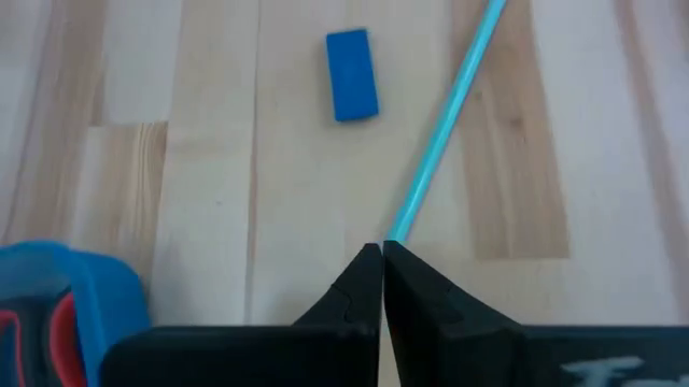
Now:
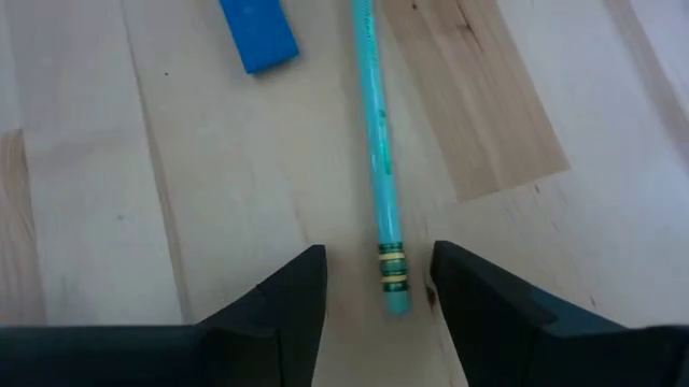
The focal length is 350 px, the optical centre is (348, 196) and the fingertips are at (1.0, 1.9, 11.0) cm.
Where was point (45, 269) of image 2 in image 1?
[160, 226]
